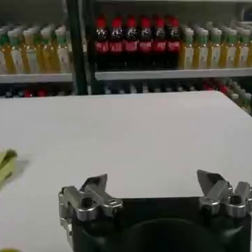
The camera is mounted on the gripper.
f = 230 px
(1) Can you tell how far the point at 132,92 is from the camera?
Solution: approximately 1.282 m
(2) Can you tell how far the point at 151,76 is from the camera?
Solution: approximately 1.172 m
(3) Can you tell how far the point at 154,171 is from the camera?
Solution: approximately 0.380 m
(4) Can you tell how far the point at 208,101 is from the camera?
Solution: approximately 0.641 m
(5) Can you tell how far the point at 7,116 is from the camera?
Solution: approximately 0.585 m
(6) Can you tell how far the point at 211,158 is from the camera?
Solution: approximately 0.404 m
